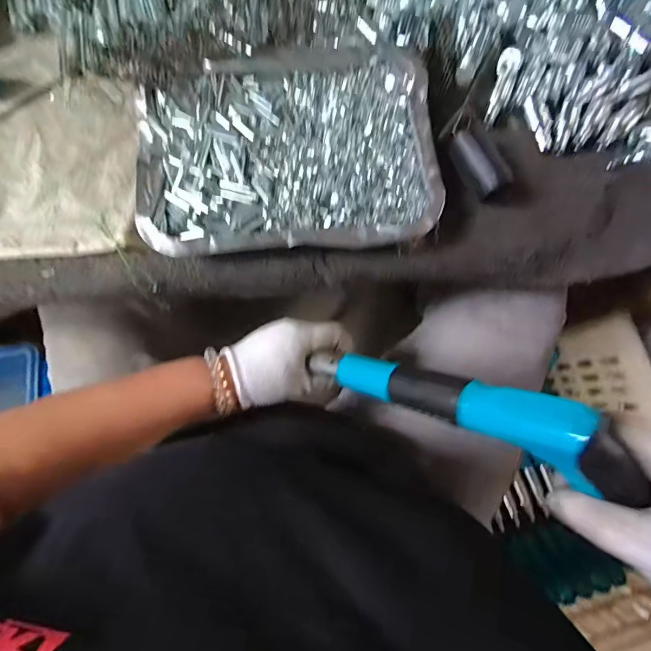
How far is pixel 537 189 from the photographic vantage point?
37.0 centimetres

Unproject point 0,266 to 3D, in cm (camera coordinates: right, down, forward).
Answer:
(-27.0, -4.9, 33.8)

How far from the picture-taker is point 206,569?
0.188 metres

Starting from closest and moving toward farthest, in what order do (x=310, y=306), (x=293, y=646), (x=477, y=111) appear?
(x=293, y=646)
(x=477, y=111)
(x=310, y=306)

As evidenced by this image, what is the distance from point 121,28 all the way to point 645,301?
86.6 centimetres

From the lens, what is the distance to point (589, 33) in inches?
14.61

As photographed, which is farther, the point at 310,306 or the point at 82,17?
the point at 310,306

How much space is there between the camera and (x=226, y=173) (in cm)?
34.2

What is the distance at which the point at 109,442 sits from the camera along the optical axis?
315 millimetres

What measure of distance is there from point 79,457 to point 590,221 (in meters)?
0.472

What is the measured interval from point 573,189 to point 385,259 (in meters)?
0.193

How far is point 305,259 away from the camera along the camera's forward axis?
0.347 m

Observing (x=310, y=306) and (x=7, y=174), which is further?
(x=310, y=306)

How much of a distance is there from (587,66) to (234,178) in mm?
362

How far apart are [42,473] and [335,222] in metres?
0.287

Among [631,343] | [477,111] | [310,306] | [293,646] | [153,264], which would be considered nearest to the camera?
[293,646]

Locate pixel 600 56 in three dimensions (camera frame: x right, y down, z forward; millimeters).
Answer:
(269, -263, 379)

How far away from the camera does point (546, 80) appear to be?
381mm

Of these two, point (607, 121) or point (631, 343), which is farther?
point (631, 343)

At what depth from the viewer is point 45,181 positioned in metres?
0.351

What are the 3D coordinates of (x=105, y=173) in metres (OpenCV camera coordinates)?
(-0.195, -0.136, 0.357)

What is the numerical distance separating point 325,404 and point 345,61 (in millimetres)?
406

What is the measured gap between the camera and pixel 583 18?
1.216ft
